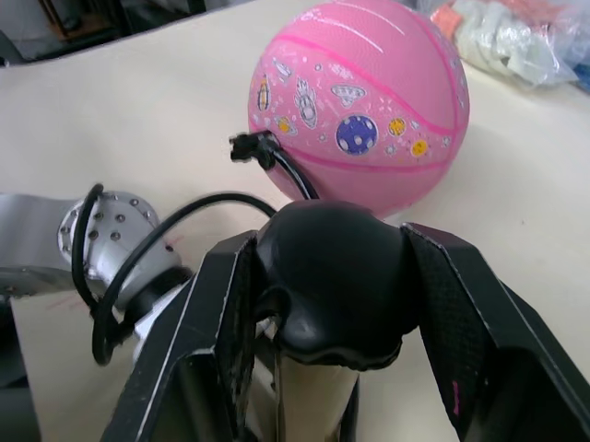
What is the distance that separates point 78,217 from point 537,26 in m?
0.583

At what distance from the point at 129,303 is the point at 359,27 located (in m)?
0.233

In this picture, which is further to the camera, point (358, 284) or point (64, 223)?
point (64, 223)

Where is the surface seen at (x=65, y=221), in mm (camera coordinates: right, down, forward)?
(-149, 2, 231)

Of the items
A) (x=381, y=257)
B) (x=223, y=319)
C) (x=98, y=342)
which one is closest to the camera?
(x=223, y=319)

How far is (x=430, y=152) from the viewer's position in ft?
0.853

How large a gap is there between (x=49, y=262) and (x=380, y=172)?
0.225m

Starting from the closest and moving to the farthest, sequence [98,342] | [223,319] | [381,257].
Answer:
[223,319] < [381,257] < [98,342]

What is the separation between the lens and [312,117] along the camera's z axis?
0.804ft

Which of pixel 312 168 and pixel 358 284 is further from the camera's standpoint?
pixel 312 168

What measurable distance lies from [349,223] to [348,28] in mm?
206

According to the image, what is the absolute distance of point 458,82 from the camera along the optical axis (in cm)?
26.4

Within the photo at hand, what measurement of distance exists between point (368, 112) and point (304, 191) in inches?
2.90

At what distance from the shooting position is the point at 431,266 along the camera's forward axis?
0.250 feet

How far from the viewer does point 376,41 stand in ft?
0.778

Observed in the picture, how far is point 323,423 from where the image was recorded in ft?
0.366

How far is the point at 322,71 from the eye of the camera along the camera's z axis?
0.240 metres

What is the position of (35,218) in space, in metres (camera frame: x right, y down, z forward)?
(-0.170, 0.000, 0.232)

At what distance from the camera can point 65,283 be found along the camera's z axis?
0.777ft

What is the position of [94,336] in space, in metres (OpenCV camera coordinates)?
(-0.119, 0.069, 0.210)

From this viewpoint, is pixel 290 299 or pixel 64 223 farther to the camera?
pixel 64 223

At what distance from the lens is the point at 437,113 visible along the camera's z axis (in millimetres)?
249

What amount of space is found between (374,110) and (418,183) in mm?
72
